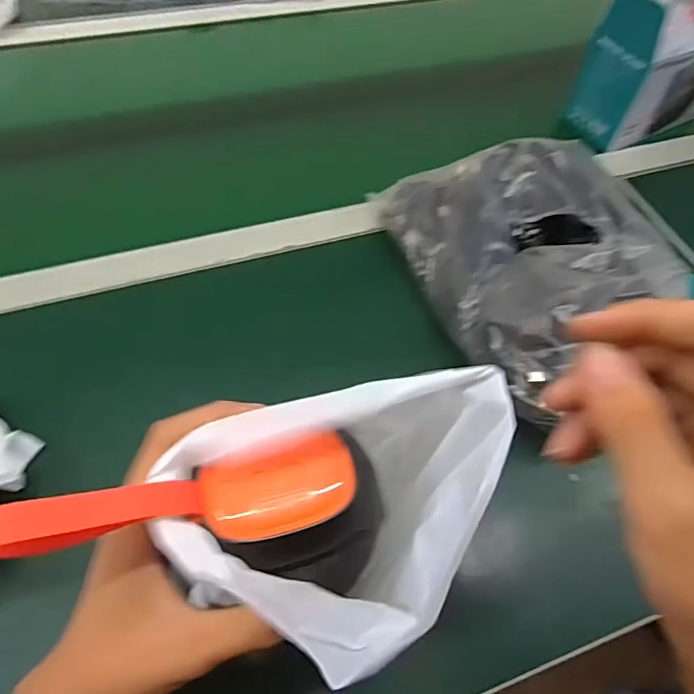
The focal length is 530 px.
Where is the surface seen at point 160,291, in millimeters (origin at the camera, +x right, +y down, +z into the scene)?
(-165, -47, 477)

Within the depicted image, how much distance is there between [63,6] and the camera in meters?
0.767

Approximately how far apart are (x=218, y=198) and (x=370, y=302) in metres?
0.432

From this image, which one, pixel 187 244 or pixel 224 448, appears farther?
pixel 187 244

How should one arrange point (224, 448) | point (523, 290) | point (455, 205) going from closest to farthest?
point (224, 448)
point (523, 290)
point (455, 205)

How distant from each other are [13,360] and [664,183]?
2.679ft

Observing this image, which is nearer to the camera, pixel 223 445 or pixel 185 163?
pixel 223 445

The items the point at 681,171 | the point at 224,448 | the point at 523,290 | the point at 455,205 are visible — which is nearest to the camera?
the point at 224,448

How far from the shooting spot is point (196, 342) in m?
0.475

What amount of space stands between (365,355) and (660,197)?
1.804 feet

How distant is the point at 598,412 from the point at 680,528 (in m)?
0.046

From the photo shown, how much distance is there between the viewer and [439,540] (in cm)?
22.0

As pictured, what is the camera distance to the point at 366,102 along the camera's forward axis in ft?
2.699

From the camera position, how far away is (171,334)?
474 millimetres

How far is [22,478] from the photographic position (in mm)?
352

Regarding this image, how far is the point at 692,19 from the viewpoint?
2.042 ft

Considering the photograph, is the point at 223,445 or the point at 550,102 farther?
the point at 550,102

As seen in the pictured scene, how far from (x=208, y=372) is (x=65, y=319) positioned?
128 millimetres

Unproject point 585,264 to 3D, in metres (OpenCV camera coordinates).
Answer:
(0.177, -0.060, 0.400)

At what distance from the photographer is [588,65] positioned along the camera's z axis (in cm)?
63.8

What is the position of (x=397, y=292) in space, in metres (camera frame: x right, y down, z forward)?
(0.047, -0.048, 0.490)

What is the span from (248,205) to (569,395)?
0.726 meters

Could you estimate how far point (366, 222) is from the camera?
0.534m
